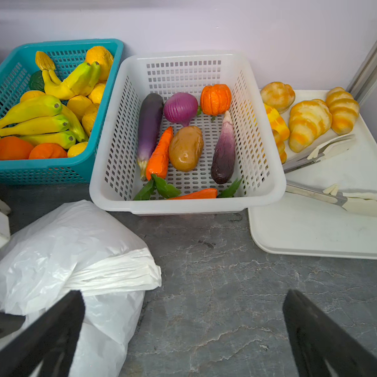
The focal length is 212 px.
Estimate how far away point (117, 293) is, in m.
0.23
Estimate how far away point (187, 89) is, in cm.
49.7
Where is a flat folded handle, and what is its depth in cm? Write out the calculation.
Position in the image: (119, 272)
Edges: (70, 276), (160, 267)
Size in the image = sqrt((160 - 70)^2 + (276 - 267)^2) = 90 px
Physical size: about 9.4 cm
Depth = focal length * physical size / size in the image = 212 * 9.4 / 90 = 22.1 cm
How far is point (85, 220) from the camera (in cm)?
25.3
